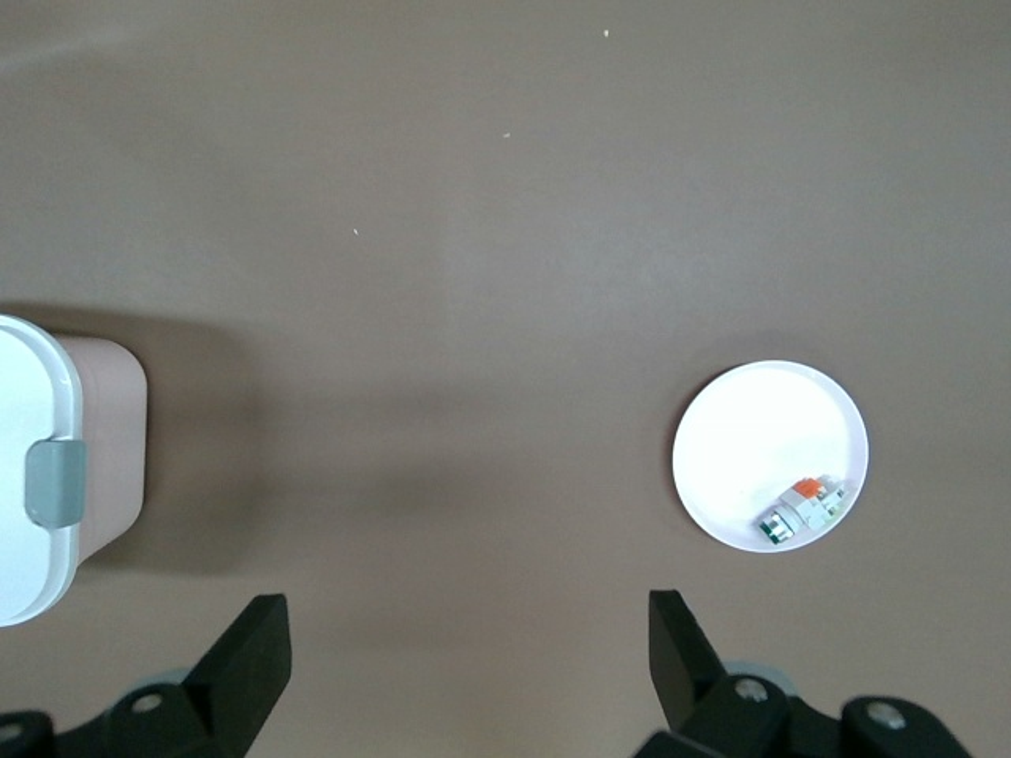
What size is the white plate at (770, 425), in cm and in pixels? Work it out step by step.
Real size ~ 18.6 cm
Opposite edges: (673, 457), (868, 457)
Size in the image = 868 - 673 = 195 px
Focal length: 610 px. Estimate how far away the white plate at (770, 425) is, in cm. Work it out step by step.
Depth = focal length * real size / size in the image = 610 * 18.6 / 195 = 58.2 cm
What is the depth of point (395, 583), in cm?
61.0
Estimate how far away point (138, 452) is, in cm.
57.2
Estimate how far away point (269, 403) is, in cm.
59.3
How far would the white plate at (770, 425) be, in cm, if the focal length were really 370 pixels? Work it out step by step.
Depth = focal length * real size / size in the image = 370 * 18.6 / 195 = 35.3 cm
